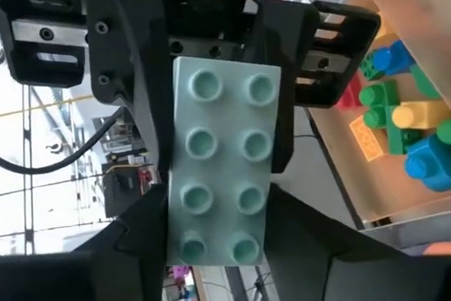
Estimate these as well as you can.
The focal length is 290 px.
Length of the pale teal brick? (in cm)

6.1cm.

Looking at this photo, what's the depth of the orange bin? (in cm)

44.7cm.

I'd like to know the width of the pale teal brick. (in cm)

2.9cm.

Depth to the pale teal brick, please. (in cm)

8.5cm.

